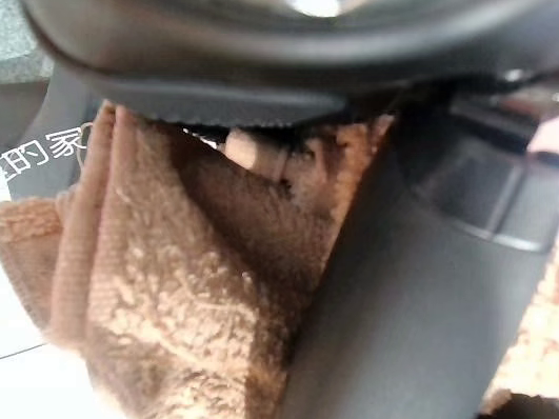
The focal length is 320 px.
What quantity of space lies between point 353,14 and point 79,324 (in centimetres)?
8.0

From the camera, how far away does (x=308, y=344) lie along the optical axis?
2.58 inches

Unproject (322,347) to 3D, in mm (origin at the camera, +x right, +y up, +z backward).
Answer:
(9, -28, -62)

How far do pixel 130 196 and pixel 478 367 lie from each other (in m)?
0.078

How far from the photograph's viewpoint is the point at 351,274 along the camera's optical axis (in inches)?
2.30

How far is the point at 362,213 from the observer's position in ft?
0.193

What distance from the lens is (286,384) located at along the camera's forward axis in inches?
2.80

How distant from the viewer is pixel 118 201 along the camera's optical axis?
72 mm

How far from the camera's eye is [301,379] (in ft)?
0.215

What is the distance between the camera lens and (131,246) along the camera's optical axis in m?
0.071

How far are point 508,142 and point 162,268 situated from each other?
0.069 metres

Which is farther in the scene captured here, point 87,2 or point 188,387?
point 188,387

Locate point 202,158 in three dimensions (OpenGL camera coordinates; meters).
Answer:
(-0.018, 0.012, -0.079)

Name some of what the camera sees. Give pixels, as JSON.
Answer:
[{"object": "folded cloth", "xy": [158, 314]}]

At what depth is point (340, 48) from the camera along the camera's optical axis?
0.048m

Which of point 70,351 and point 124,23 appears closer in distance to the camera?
point 124,23

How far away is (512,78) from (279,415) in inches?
3.21
